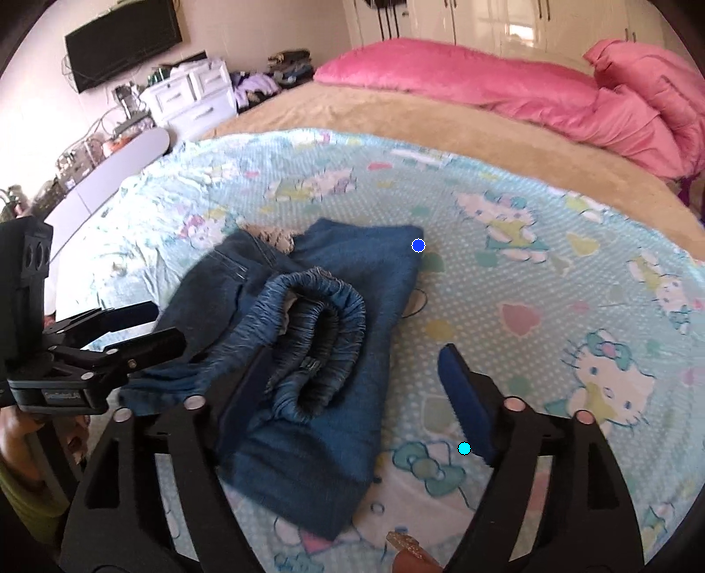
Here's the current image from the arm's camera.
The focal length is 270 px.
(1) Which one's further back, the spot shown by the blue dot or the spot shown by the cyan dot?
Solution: spot shown by the blue dot
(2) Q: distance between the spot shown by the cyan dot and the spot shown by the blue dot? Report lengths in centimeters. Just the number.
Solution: 14.8
